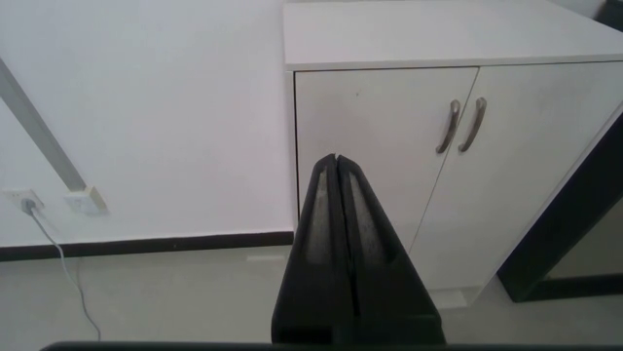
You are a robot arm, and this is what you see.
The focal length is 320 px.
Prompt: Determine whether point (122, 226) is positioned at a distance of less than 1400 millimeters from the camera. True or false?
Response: true

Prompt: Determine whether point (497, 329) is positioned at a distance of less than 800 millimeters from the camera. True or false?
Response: false

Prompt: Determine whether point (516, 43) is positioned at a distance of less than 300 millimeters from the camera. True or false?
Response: false

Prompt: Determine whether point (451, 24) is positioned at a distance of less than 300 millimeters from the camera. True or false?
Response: false

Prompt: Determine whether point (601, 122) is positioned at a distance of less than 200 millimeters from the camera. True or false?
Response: false

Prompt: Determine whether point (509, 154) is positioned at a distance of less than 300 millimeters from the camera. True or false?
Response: false

